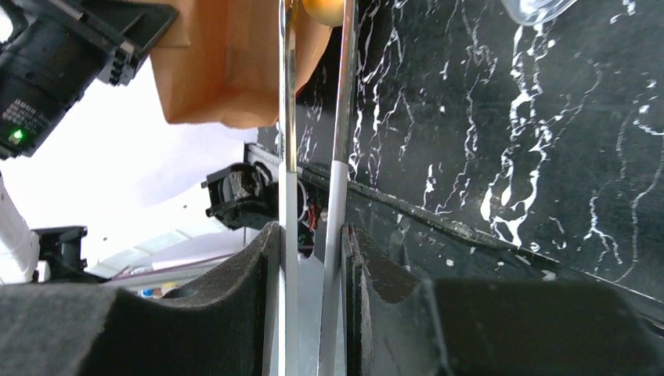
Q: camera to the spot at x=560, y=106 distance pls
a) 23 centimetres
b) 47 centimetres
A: a)
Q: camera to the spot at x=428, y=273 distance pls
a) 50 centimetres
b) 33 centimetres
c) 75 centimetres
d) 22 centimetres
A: b)
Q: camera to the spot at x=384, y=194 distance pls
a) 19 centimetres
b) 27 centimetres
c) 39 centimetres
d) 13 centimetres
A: c)
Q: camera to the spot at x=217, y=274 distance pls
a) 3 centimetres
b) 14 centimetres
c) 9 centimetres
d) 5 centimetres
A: c)
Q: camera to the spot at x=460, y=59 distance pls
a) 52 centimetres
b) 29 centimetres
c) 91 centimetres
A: b)
